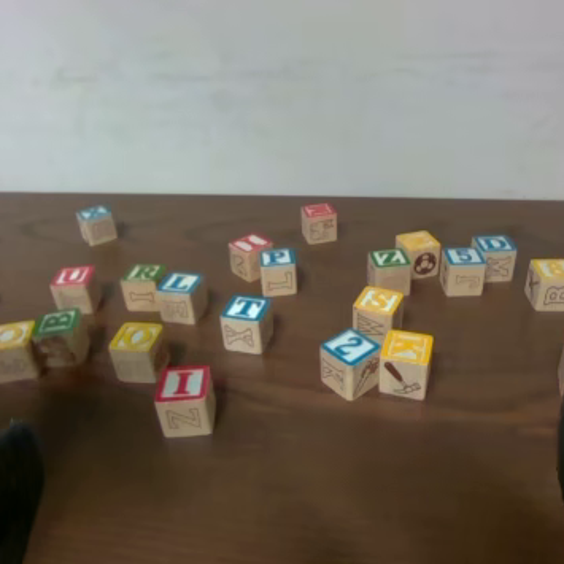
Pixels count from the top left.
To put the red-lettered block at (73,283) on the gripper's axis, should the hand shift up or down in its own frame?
down
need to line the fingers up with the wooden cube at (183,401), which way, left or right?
left
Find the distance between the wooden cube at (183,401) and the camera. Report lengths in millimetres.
roughly 299 millimeters
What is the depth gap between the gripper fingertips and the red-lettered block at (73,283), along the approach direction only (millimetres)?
roughly 305 millimeters
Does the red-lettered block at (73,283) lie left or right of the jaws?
left
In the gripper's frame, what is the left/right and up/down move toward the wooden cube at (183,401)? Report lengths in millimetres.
left 67 millimeters and down 116 millimeters
